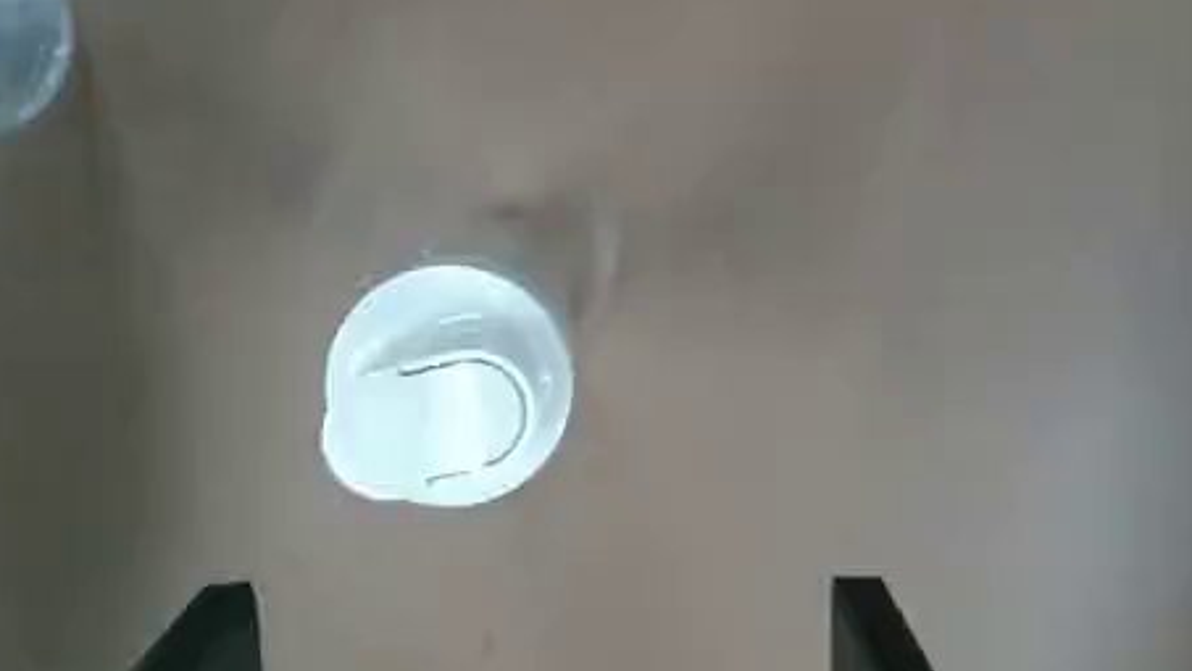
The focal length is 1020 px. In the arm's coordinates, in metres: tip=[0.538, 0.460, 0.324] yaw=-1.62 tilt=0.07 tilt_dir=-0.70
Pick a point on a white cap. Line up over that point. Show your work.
White cap: pixel (448, 388)
Where the gripper would land: (560, 449)
Offset right in the image ≈ -0.024 m
Offset up in the image ≈ 0.018 m
Image right, in the arm's axes = (cos(yaw), sin(yaw)) = (cos(-1.62), sin(-1.62)) = (-0.049, -0.999)
Image up, in the arm's axes = (-sin(yaw), cos(yaw)) = (0.999, -0.049)
Move = offset right * image right + offset up * image up = -0.024 * (-0.049, -0.999) + 0.018 * (0.999, -0.049) = (0.019, 0.023) m
New position = tip + move = (0.538, 0.460) + (0.019, 0.023) = (0.557, 0.483) m
Length of the move = sqrt(0.019^2 + 0.023^2) = 0.030 m
Lined up already (within 0.02 m)? 0.030 >= 0.02, so no
